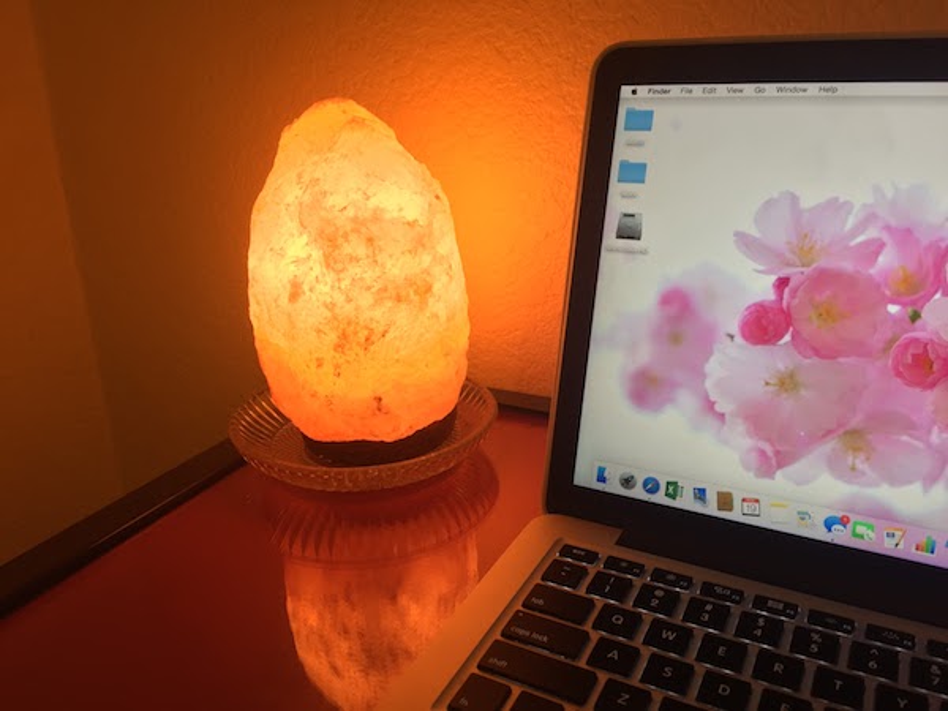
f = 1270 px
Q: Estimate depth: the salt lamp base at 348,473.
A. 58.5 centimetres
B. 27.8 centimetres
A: A
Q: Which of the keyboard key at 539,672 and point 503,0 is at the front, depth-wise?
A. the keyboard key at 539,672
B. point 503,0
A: A
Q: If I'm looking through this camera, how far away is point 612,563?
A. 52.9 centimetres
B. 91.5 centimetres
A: A
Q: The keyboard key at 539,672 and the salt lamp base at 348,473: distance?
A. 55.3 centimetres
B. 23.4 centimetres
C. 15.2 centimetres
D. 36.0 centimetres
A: C
